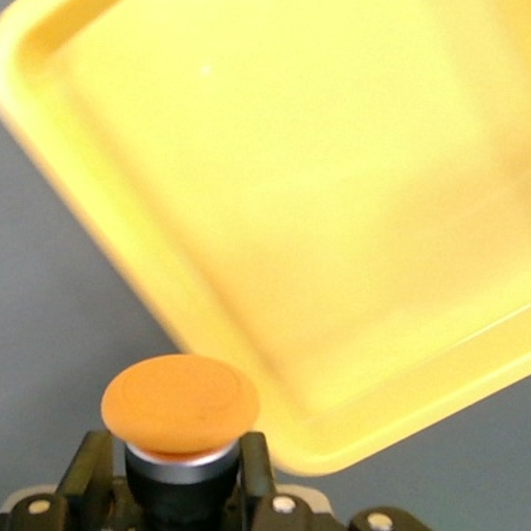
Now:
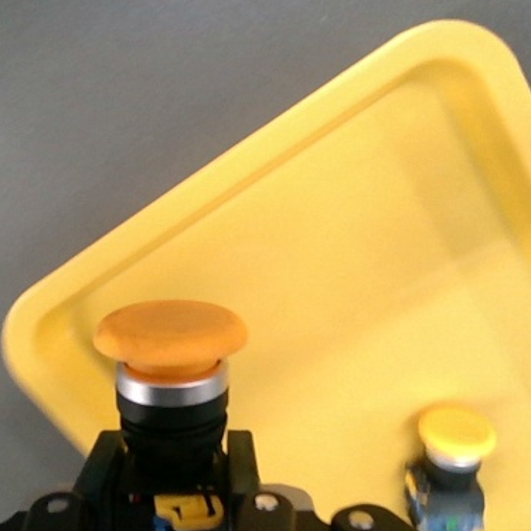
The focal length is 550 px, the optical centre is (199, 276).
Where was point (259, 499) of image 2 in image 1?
on the gripper
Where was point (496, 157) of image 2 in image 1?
out of view
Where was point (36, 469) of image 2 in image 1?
[20, 240]
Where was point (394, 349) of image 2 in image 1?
[371, 103]
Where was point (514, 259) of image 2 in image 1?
[489, 3]
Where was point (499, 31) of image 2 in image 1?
out of view
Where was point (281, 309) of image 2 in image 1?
[261, 56]
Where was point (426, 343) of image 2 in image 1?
[403, 97]
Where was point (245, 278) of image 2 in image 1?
[226, 20]
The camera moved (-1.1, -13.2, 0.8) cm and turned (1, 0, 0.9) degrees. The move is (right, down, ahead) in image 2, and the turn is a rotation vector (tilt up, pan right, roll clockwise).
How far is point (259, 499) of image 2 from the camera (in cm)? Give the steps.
Same point in image 1: it moves with the camera, so can't triangulate
Estimated depth ≈ 11.8 cm
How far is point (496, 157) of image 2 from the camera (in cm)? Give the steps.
Same point in image 1: out of view, so can't triangulate
Estimated depth ≈ 24.9 cm
